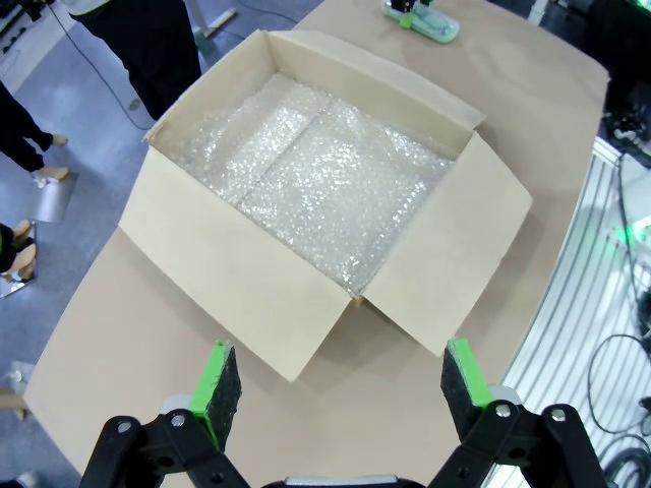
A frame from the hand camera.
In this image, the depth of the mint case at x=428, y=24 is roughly 58.1 centimetres.
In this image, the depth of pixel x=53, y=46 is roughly 214.2 centimetres.
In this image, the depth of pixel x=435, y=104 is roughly 44.3 centimetres.
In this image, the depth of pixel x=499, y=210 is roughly 41.6 centimetres.
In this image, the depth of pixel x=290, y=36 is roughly 50.5 centimetres.
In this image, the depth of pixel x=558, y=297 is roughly 59.2 centimetres.
